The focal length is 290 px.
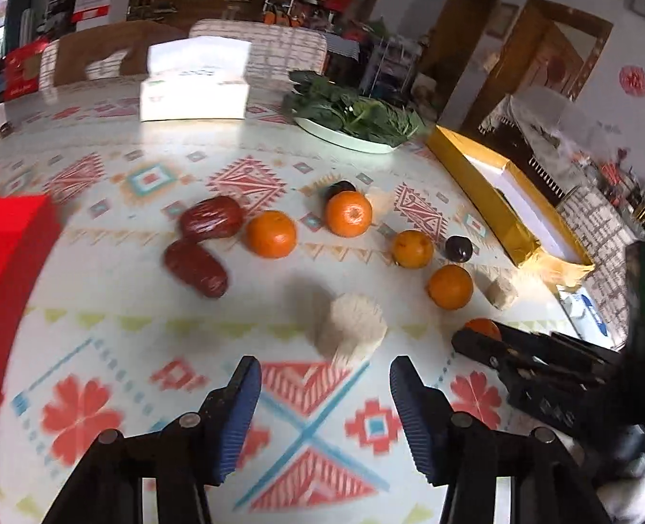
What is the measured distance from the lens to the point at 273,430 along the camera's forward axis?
0.422 feet

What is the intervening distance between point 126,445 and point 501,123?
2.011m

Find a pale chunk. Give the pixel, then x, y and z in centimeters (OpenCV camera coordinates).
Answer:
(353, 331), at (1.6, 3.5, 14.6)

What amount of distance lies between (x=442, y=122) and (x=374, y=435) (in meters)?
3.348

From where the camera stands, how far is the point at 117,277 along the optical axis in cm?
15.8

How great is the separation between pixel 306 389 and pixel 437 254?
18.4cm

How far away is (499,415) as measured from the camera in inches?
6.49

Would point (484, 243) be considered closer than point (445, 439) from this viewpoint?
No

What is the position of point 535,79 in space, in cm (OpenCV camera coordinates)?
(196.4, -177.7, 179.9)

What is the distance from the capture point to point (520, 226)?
29.7 centimetres

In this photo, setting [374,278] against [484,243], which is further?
[484,243]

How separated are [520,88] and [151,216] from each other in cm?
305.0

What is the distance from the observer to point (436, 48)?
2.764 m

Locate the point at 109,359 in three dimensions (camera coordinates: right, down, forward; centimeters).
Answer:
(-11.8, 5.1, 12.3)

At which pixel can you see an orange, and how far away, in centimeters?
(482, 327), 18.3 centimeters

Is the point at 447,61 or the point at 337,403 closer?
the point at 337,403

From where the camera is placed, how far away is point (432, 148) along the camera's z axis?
1.568 feet

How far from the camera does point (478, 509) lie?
37 millimetres

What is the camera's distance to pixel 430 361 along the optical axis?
0.183 meters
